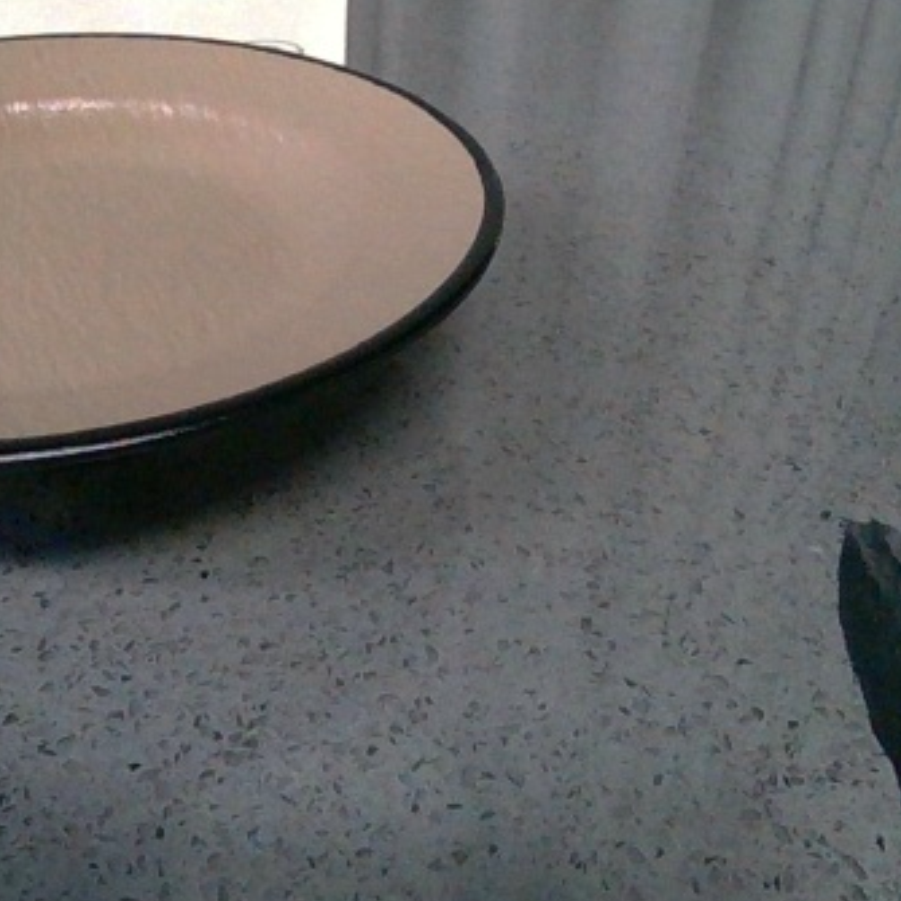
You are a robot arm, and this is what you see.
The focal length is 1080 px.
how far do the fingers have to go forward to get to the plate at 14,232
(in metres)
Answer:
0.200 metres
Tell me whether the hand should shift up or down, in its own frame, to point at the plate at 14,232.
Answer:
Down
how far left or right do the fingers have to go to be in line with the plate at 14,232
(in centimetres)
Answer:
Left 8.8 centimetres
